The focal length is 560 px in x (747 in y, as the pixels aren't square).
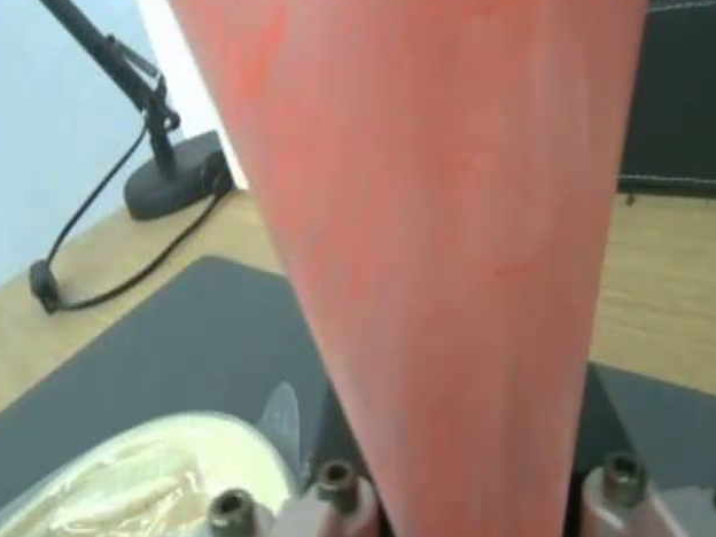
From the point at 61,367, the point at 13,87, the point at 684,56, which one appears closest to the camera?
the point at 684,56

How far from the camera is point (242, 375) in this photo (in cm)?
33.8

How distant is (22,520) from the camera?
0.608ft

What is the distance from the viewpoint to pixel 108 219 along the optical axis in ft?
2.283

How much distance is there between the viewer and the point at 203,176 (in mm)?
633

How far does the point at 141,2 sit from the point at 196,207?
51.9 cm

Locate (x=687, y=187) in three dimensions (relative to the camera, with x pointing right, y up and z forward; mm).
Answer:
(206, 38, 331)

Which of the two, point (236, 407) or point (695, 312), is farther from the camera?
point (236, 407)

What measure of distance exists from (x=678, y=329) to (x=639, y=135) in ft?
0.408

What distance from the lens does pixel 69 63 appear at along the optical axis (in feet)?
3.278

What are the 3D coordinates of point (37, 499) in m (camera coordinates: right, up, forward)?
(-0.105, -0.057, 0.190)

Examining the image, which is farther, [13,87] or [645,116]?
[13,87]

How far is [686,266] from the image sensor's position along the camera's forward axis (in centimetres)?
28.5

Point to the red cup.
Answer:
(443, 183)

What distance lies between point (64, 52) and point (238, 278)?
72.7 cm

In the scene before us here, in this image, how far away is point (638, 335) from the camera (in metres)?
0.259

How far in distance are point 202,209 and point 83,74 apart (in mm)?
537

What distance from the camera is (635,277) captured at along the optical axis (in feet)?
0.961
